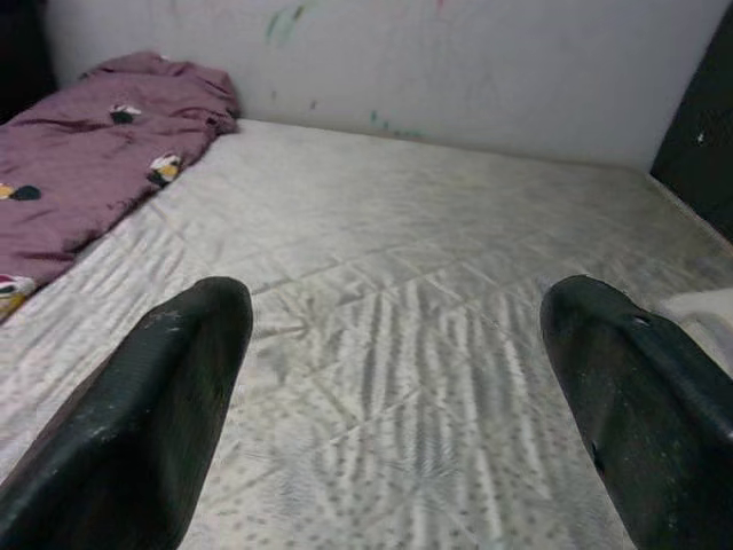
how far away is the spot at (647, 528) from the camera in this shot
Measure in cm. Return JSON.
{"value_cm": 6.8}
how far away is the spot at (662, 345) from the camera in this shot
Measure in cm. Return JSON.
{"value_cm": 6.7}
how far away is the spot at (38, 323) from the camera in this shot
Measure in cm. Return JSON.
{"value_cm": 60.2}
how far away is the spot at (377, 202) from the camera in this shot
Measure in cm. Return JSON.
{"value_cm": 100.7}
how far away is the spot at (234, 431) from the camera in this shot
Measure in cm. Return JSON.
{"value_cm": 50.4}
